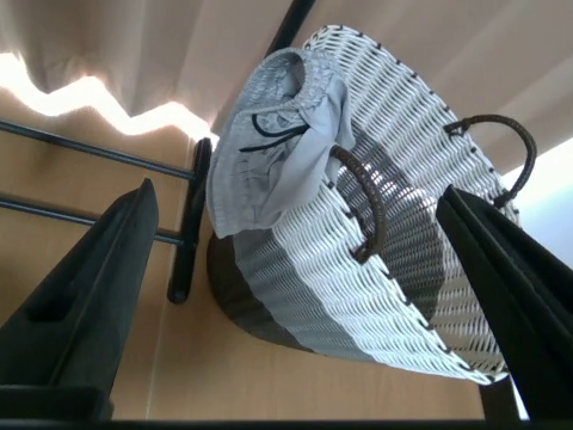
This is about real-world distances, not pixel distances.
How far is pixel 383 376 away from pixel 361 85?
2.083ft

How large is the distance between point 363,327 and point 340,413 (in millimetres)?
401

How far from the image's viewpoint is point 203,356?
716 mm

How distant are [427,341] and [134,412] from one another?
1.637 ft

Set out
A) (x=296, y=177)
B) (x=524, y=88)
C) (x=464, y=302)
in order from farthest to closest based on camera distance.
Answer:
(x=524, y=88), (x=464, y=302), (x=296, y=177)

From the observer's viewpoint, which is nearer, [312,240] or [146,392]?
[312,240]

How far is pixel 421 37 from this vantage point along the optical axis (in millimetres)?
726

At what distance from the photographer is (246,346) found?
0.760 meters

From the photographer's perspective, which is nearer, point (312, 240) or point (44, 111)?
point (312, 240)

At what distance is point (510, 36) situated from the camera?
0.725m

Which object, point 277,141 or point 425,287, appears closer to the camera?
point 277,141

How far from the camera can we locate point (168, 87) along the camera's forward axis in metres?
0.805

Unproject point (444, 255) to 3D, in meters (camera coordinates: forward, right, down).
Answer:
(0.676, 0.276, 0.070)

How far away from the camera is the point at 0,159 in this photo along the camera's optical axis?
0.657 m

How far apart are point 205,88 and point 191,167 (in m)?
0.171

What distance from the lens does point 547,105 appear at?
34.39 inches

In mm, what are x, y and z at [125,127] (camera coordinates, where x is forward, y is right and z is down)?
(789, -336, -183)

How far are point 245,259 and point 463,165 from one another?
38.1 centimetres

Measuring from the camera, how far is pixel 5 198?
63.6 cm

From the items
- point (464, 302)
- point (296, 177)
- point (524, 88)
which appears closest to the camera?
point (296, 177)

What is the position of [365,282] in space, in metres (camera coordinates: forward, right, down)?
(0.437, 0.090, 0.077)

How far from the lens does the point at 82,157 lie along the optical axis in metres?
0.728

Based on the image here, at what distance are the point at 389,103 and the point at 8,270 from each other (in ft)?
2.240
